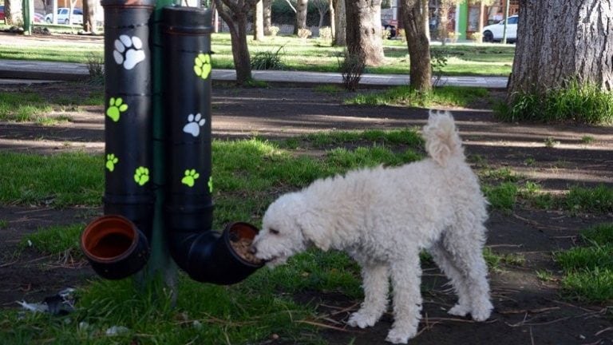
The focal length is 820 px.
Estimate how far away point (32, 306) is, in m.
4.215
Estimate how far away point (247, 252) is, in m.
3.930
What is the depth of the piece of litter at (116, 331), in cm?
389.1
